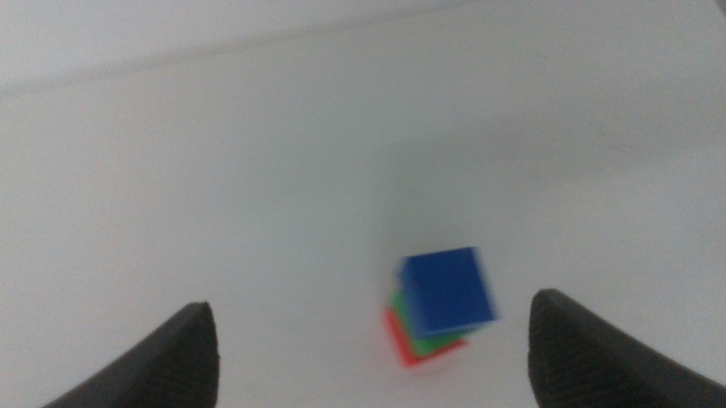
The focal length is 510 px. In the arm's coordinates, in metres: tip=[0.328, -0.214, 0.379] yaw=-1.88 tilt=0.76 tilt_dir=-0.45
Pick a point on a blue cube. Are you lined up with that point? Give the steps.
Blue cube: pixel (450, 290)
Going straight down, the gripper lands at: (323, 393)
Gap right in the picture ~ 0.076 m
Gap up in the picture ~ 0.054 m
Picture right, in the arm's axes = (cos(yaw), sin(yaw)) = (cos(-1.88), sin(-1.88)) = (-0.304, -0.953)
Picture up, in the arm's axes = (-sin(yaw), cos(yaw)) = (0.953, -0.304)
Move = gap right * picture right + gap up * picture up = 0.076 * (-0.304, -0.953) + 0.054 * (0.953, -0.304) = (0.028, -0.089) m
New position = tip + move = (0.328, -0.214) + (0.028, -0.089) = (0.356, -0.303) m
Length of the move = sqrt(0.028**2 + (-0.089)**2) = 0.093 m
Lined up (within 0.02 m)? 0.093 >= 0.02, so no
